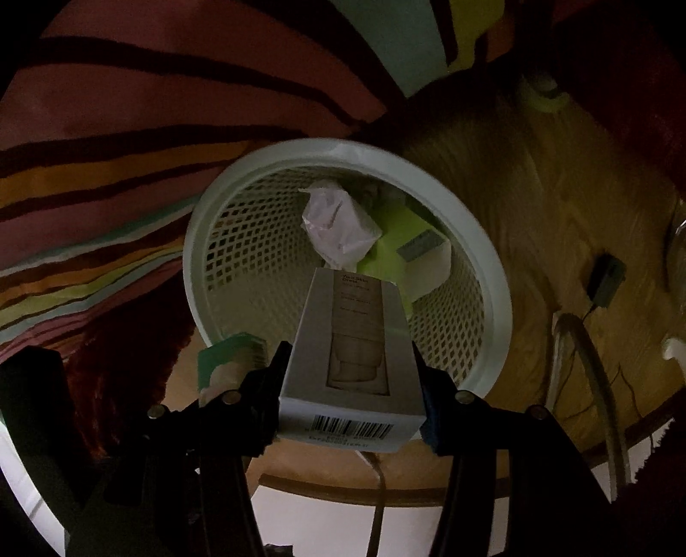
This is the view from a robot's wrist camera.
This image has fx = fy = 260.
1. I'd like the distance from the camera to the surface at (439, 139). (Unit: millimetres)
286 millimetres
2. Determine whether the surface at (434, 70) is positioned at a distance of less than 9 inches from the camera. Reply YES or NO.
YES
